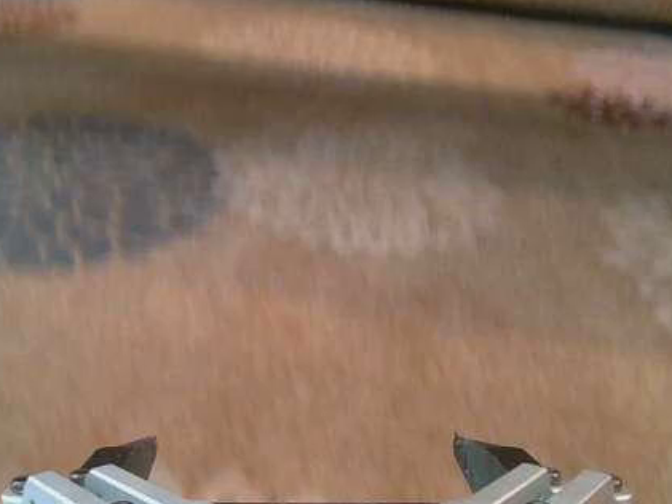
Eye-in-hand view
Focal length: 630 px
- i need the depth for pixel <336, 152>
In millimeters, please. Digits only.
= 807
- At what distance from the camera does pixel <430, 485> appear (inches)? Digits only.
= 15.3
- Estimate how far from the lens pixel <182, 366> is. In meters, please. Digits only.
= 0.447
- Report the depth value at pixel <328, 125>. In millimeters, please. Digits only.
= 879
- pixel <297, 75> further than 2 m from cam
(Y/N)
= N
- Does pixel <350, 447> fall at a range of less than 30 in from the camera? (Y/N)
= Y
